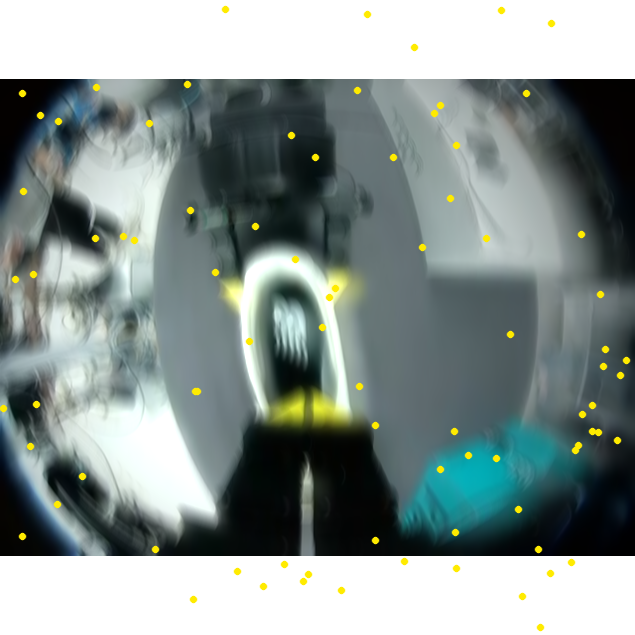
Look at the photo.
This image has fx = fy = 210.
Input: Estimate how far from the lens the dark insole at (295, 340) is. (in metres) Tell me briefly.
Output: 0.199 m from the camera.
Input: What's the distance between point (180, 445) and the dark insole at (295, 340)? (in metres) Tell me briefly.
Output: Just about 1.456 m.
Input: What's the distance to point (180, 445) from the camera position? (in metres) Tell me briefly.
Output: That's 1.023 m.
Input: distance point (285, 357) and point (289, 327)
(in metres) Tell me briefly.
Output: Best guess: 0.031 m.
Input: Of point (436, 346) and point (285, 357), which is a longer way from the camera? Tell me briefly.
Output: That's point (436, 346).
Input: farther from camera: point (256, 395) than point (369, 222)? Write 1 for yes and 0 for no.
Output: 0
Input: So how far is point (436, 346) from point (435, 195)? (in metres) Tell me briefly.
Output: Looks like 0.192 m.
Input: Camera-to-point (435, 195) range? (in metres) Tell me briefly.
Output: The camera is 0.177 m from point (435, 195).
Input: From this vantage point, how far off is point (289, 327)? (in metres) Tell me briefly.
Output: Maybe 0.197 m.
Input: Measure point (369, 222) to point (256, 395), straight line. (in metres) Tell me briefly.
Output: Around 0.225 m.
